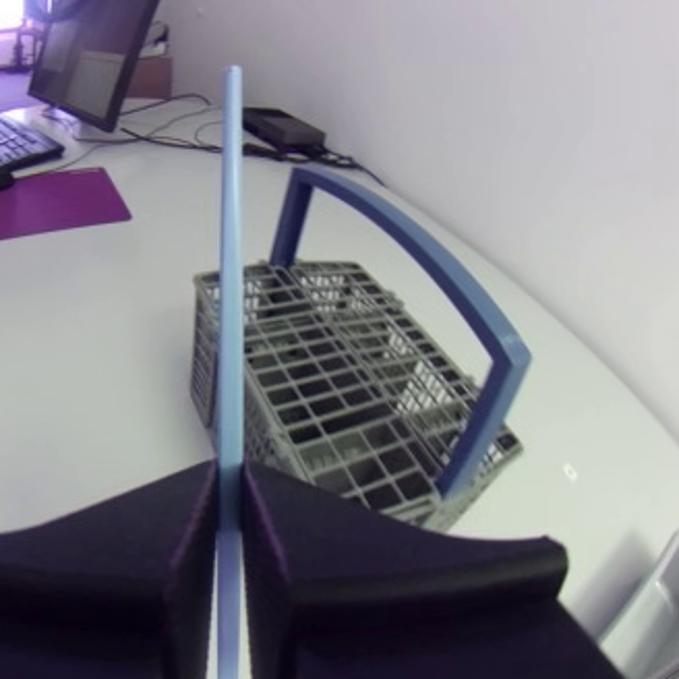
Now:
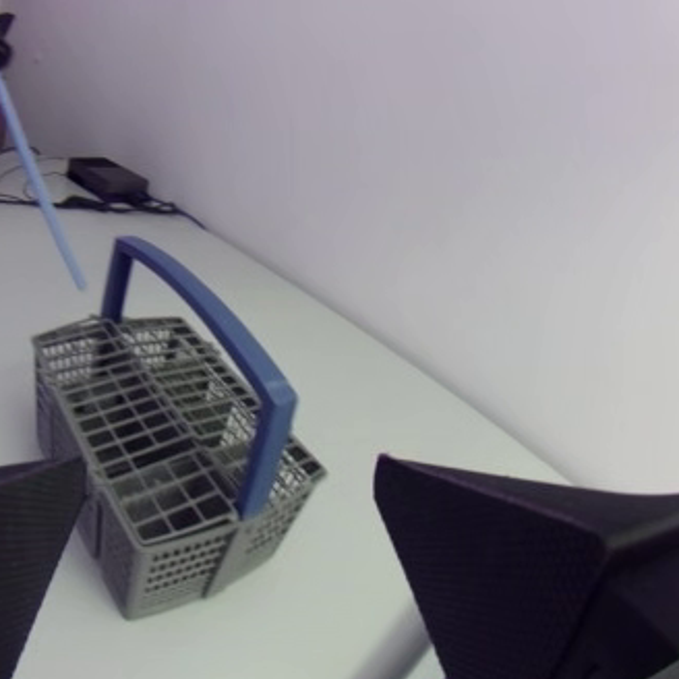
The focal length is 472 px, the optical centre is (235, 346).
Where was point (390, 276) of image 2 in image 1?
[573, 251]
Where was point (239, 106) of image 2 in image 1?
[418, 61]
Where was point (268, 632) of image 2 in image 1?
hidden
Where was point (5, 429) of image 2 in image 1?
[163, 366]
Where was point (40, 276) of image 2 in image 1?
[212, 217]
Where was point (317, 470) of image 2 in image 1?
[514, 445]
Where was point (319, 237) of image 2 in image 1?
[503, 202]
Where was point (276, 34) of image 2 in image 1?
out of view
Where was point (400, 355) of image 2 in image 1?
[577, 338]
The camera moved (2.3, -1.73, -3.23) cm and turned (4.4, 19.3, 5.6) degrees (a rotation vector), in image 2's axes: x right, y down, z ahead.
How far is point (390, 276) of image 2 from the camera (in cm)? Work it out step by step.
In image 1: (573, 251)
Lens distortion: too large to triangulate
Estimated depth ≈ 76.0 cm
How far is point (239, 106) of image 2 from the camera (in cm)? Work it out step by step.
In image 1: (418, 61)
Lens distortion: too large to triangulate
Estimated depth ≈ 90.0 cm
